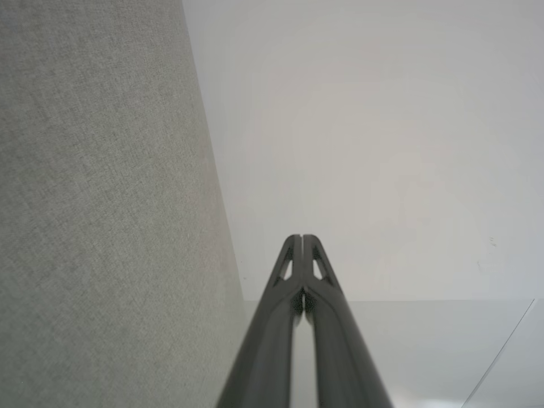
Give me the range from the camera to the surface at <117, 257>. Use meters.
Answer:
0.199 m.
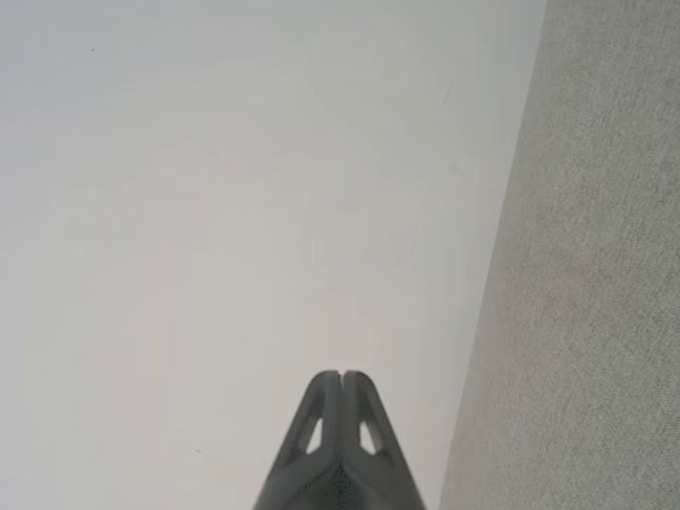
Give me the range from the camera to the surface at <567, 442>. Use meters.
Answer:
0.256 m.
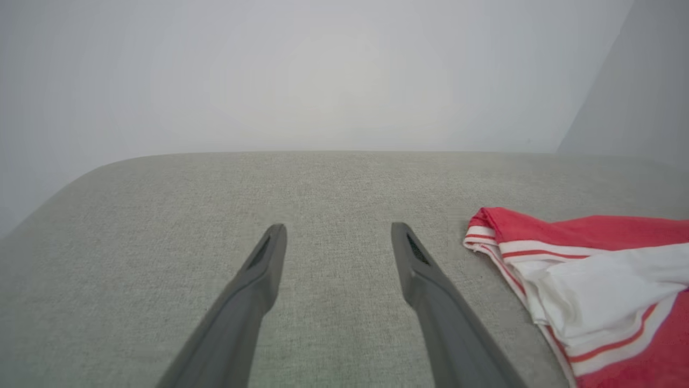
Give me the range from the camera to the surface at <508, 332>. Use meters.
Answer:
0.173 m.
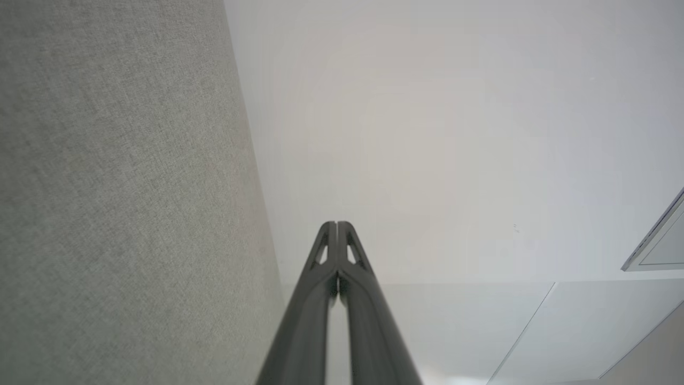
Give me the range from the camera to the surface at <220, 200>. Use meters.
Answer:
0.269 m.
